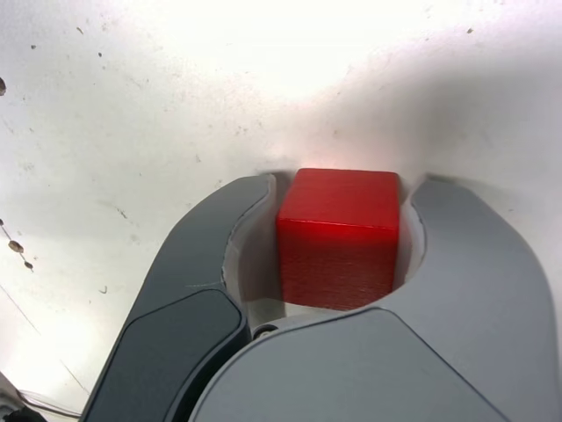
* **closer to camera (point (464, 102) vs point (514, 374)):** Point (514, 374)
* **point (514, 374) to point (464, 102) dist:** 9.5 cm
* **point (493, 171) depth (from camera):** 12.7 cm
